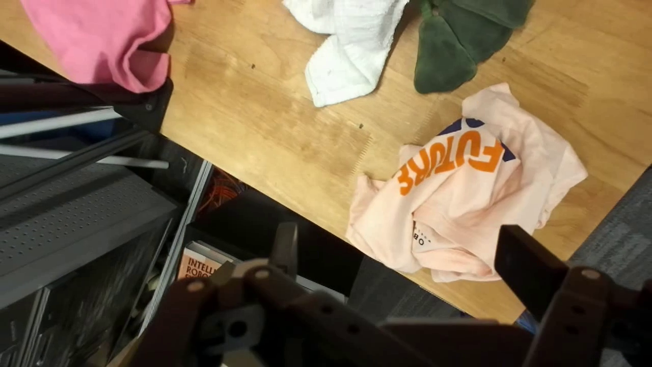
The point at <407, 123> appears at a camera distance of 17.8 inches.
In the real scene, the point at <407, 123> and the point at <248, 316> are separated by 14.9 inches, point to point.
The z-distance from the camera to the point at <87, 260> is 42.1 inches.
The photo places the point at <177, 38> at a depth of 19.5 inches.
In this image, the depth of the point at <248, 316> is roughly 4.4 inches.
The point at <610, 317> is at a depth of 3.8 inches.
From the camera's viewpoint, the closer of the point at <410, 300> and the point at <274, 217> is the point at <274, 217>.
